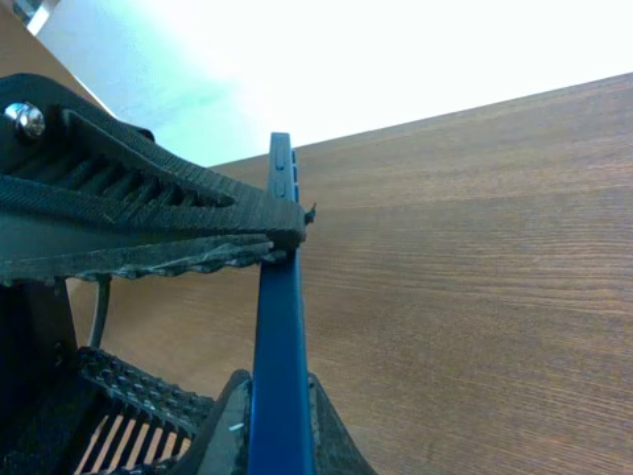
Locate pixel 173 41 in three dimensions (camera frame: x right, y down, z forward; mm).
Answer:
(-210, -287, 608)

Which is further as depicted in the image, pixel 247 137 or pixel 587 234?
pixel 247 137

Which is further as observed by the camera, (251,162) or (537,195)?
(251,162)

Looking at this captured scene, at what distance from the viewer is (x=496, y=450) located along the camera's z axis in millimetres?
244

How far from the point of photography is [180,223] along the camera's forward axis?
0.252ft

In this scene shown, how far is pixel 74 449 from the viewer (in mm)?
122

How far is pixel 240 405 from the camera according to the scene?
0.241 ft

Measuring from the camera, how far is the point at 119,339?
0.556 meters

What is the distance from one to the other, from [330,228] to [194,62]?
34.8 cm

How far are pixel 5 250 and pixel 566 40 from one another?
0.463m

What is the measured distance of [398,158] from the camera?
1.655 feet

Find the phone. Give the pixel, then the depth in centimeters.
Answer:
(282,290), 9.1 centimeters

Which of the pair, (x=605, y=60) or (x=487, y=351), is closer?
(x=487, y=351)

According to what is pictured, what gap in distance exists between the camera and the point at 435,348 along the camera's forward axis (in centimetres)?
30.9

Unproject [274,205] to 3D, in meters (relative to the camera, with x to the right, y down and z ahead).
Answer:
(-0.009, -0.007, 0.094)

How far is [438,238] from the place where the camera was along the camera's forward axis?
383 mm

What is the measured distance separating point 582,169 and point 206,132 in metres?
0.572

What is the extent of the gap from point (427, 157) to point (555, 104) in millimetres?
126
